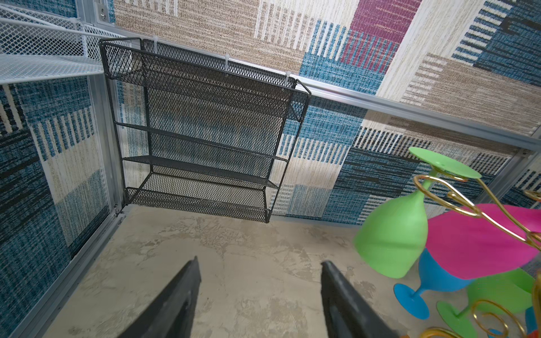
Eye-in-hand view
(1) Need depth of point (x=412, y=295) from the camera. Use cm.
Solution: 46.5 centimeters
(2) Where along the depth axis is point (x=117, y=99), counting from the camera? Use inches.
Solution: 17.6 inches
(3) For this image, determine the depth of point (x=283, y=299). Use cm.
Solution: 39.8 centimeters
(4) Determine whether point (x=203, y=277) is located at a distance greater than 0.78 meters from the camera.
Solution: No
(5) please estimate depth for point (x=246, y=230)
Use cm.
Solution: 53.5 centimeters
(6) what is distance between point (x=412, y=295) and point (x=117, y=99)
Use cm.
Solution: 84.0 centimeters
